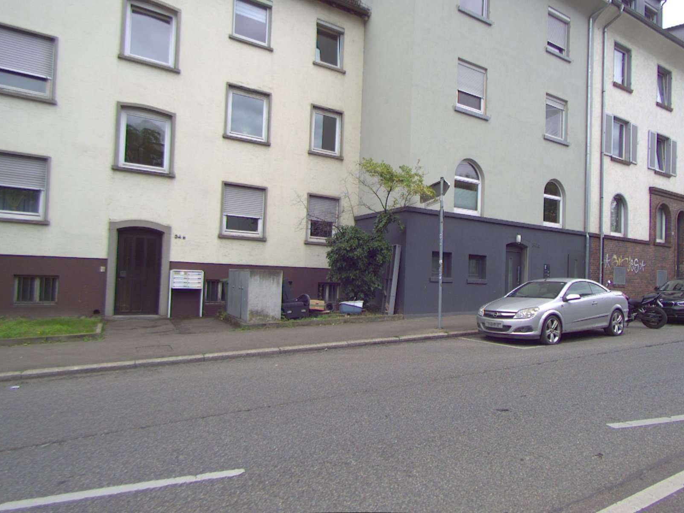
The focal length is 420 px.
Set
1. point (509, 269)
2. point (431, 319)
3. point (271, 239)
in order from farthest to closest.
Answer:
point (509, 269), point (271, 239), point (431, 319)

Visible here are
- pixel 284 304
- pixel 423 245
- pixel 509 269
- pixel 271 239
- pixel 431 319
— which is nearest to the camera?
pixel 284 304

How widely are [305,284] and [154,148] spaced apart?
6603mm

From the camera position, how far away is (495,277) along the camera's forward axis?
13951 mm

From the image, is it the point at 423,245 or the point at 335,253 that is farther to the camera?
the point at 423,245

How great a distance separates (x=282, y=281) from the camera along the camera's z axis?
1112 cm

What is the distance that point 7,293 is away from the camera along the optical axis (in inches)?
412

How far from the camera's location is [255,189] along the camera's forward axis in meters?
13.3

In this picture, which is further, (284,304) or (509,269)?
(509,269)

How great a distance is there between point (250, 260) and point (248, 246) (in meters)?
0.42

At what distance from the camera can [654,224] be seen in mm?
19502

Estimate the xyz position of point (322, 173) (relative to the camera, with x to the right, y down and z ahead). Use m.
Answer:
(-0.65, -2.71, 14.36)

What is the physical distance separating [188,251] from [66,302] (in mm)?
3163

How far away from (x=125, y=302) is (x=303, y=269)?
5.21 m

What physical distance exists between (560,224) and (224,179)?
40.6 feet

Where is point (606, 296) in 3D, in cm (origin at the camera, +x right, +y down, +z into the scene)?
(648, 93, 1001)

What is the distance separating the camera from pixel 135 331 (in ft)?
30.4

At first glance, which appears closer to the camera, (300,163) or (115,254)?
(115,254)

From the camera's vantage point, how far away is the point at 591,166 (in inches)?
656

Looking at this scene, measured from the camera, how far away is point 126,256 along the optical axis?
11806mm

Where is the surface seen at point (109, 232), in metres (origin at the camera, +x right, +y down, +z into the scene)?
(-6.11, -0.61, 11.39)

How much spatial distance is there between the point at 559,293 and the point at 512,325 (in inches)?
57.8

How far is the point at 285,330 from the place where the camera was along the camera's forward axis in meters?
9.56
